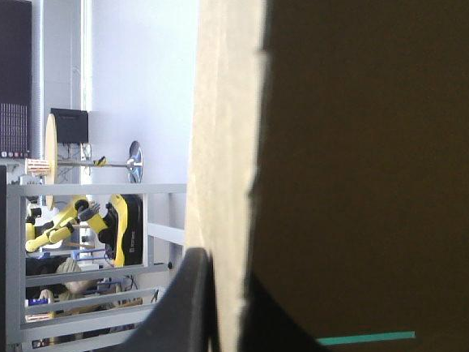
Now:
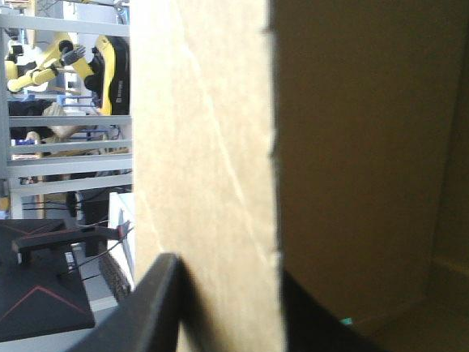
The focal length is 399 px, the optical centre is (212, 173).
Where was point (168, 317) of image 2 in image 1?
on the gripper
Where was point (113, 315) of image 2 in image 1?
on the gripper
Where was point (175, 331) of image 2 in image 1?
on the gripper
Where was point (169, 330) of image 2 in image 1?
on the gripper
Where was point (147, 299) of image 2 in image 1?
on the gripper
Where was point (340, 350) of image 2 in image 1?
on the gripper
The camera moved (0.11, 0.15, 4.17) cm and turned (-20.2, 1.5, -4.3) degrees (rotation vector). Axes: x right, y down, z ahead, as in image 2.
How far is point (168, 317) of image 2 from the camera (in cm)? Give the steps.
Match in image 1: it moves with the camera, so can't triangulate
Depth ≈ 9.2 cm
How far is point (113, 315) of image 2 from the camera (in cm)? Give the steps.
Match in image 1: it moves with the camera, so can't triangulate
Depth ≈ 8.2 cm
